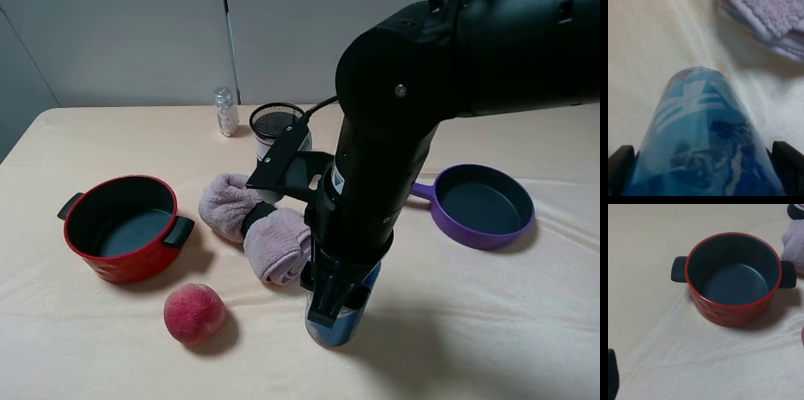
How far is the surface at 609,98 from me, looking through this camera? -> 8.8 in.
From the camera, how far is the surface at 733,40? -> 8.3 in.
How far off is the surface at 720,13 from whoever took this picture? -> 6.7 in.
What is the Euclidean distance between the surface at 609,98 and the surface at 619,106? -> 0.4 in.
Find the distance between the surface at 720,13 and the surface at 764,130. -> 4.7 in.
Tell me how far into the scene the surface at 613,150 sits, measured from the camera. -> 9.4 in.
